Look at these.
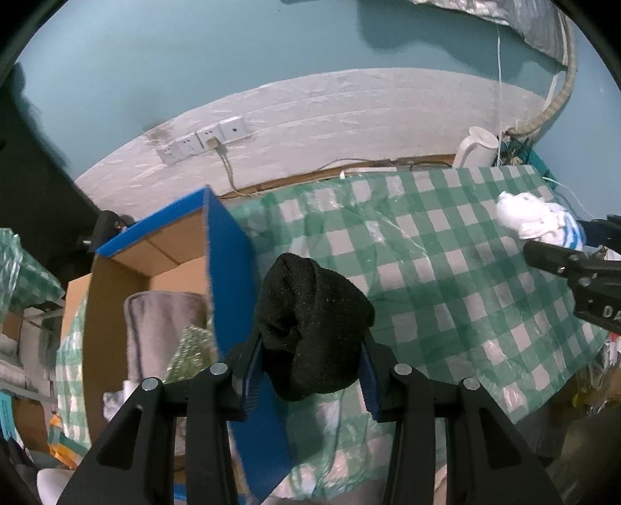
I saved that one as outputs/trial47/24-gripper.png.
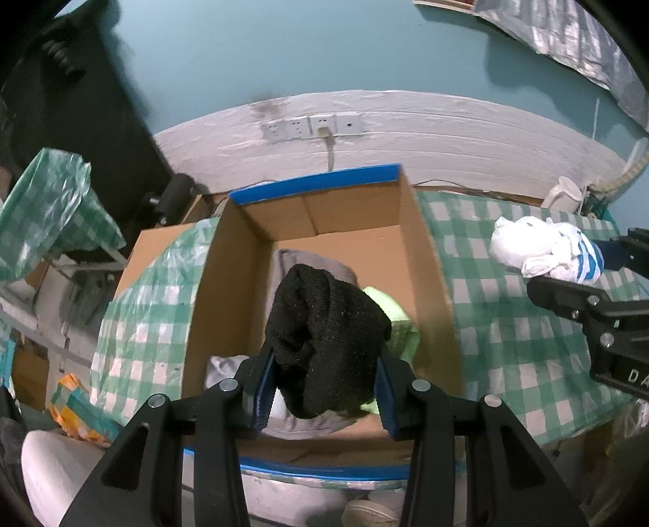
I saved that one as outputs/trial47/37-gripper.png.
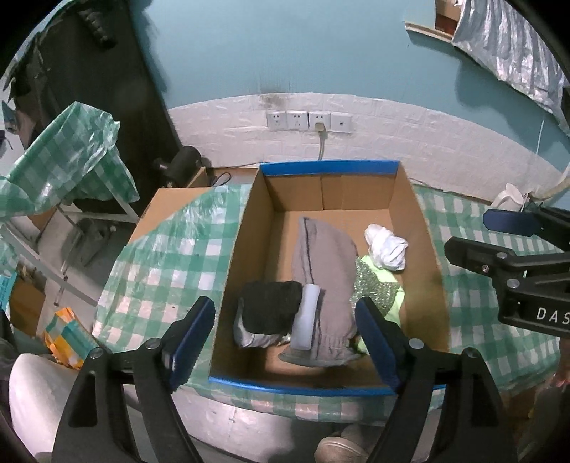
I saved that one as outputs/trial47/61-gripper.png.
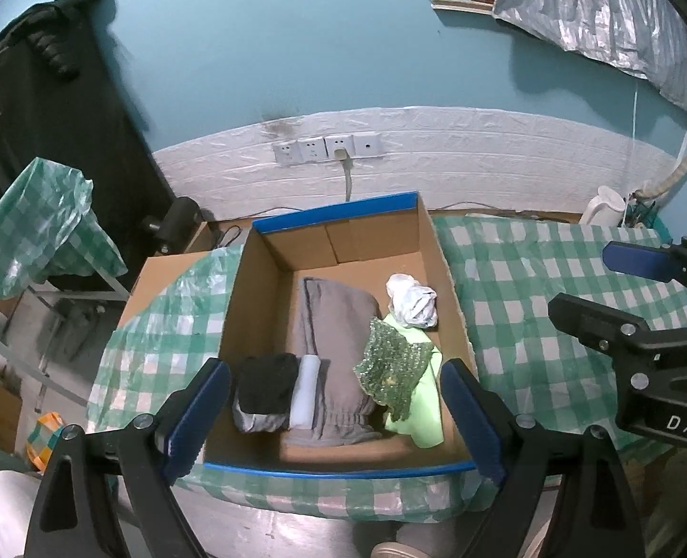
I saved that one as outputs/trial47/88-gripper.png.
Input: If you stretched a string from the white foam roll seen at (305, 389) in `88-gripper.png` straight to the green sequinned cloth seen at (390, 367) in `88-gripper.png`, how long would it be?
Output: around 0.089 metres
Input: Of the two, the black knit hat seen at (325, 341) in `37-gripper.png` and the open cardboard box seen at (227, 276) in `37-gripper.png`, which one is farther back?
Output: the open cardboard box
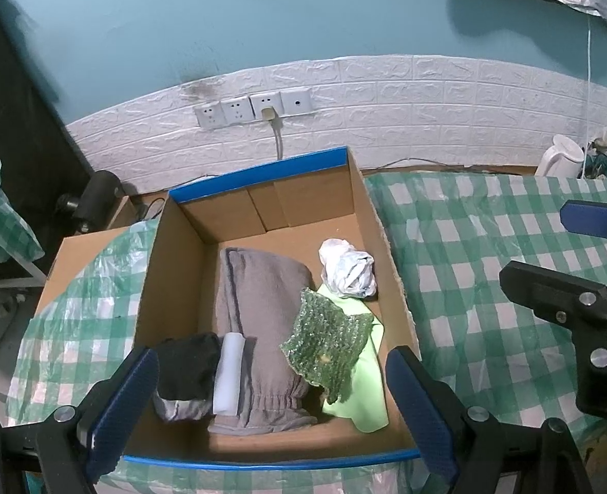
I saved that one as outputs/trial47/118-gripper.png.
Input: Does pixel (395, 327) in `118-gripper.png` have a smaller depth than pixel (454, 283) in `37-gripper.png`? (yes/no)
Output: yes
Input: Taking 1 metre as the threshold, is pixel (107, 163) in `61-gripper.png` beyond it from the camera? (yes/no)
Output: no
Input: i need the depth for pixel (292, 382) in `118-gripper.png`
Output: around 0.238 metres
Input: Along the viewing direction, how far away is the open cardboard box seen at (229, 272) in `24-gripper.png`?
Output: around 0.220 metres
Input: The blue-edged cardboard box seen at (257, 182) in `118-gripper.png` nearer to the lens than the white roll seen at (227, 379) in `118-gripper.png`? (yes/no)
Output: no
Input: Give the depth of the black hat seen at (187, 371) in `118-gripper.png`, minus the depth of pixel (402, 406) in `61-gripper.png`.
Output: 0.169 metres
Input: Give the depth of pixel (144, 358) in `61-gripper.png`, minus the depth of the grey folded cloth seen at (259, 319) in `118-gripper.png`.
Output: -0.215 metres
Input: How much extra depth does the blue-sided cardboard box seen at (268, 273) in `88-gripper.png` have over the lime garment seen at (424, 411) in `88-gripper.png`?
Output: around 0.121 metres
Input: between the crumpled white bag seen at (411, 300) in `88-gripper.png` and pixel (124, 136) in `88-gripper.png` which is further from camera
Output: pixel (124, 136) in `88-gripper.png`
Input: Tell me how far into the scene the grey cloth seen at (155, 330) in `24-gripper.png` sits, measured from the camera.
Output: around 0.221 metres
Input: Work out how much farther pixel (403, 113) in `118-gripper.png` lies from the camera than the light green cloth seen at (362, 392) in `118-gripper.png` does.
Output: around 0.539 metres
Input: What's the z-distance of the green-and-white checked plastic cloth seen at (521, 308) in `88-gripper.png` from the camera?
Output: around 0.350 metres
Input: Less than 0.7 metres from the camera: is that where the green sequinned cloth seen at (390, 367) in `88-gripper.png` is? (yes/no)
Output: yes
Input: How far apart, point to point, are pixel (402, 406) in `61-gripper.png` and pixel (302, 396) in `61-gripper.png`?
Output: around 0.235 metres
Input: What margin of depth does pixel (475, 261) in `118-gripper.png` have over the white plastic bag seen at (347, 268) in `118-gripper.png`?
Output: around 0.060 metres
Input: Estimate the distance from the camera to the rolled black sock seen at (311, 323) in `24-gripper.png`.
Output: around 0.088 metres
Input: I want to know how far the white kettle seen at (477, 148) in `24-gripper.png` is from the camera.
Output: around 0.555 metres
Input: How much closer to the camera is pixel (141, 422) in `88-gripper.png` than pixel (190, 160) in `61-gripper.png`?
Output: 0.835 metres
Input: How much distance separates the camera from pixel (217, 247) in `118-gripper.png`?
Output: around 0.427 metres
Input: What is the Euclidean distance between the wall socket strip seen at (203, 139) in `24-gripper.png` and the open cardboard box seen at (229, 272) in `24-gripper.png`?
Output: around 0.657 metres
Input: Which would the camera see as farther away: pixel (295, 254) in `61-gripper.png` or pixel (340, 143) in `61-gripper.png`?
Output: pixel (340, 143) in `61-gripper.png`
